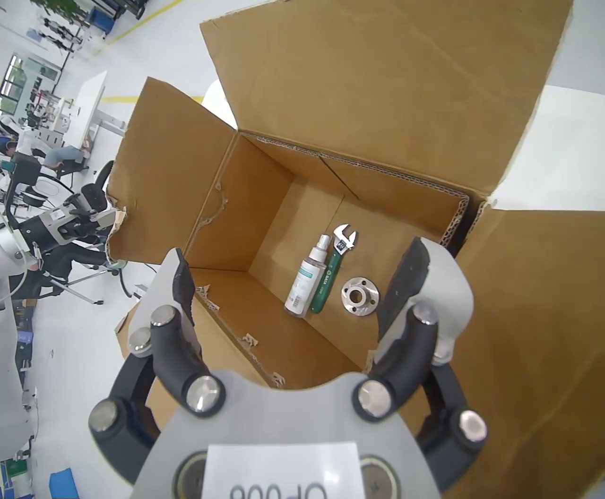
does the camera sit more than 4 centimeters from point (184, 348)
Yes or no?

Yes

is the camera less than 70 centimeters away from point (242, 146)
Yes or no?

Yes

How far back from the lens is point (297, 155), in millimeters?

Depth: 285 millimeters.

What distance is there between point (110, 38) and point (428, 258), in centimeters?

Best guess: 630.5 centimeters.

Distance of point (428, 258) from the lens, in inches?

Roughly 3.4 inches.

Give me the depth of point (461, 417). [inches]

That's 2.4 inches.

